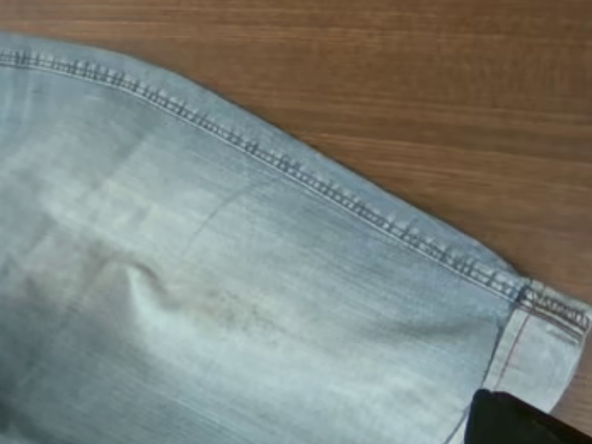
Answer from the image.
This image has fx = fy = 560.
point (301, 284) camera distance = 33 cm
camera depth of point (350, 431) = 32 cm
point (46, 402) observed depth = 33 cm
